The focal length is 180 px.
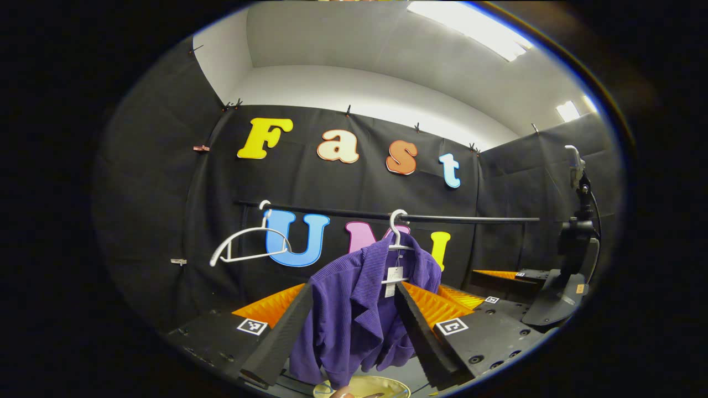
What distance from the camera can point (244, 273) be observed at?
0.707 metres

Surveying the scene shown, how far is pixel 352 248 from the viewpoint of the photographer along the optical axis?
86.9cm

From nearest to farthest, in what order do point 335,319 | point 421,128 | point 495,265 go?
point 335,319
point 495,265
point 421,128

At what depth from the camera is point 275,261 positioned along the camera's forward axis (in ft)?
2.505

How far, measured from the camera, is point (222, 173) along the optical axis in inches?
30.61

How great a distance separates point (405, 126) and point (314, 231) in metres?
1.002

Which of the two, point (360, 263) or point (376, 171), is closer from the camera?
point (360, 263)

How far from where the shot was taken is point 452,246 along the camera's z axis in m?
0.993

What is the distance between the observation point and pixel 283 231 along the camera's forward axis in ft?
2.609

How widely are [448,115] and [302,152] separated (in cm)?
163.0

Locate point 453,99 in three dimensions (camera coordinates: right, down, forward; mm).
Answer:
(1254, -1460, 1608)

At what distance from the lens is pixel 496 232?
3.036 feet

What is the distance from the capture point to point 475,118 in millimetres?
1586

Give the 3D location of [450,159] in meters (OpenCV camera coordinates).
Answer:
(0.705, -0.351, 1.117)

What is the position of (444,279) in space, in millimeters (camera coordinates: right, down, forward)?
(590, 576, 937)

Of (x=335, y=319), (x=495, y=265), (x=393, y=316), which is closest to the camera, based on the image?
(x=335, y=319)

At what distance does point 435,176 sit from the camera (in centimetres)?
106.1

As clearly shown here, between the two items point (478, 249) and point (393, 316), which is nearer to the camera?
point (393, 316)

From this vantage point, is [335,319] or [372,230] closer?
[335,319]

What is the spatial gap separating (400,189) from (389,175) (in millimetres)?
111

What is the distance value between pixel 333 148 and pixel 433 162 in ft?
2.194

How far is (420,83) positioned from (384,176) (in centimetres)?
169.8

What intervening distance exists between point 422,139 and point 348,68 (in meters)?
1.416
